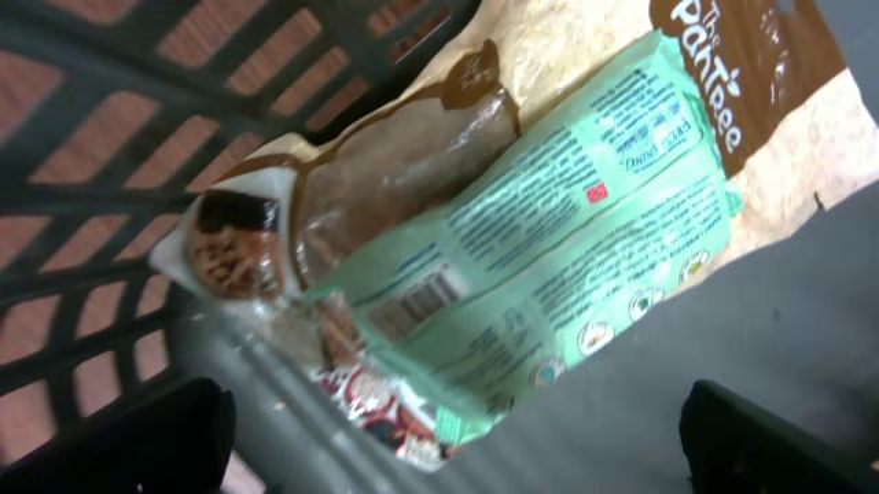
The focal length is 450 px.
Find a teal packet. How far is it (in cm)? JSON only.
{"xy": [499, 287], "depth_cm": 12.6}
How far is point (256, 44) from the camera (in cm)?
9.9
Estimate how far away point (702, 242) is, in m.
0.135
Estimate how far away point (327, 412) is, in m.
0.199
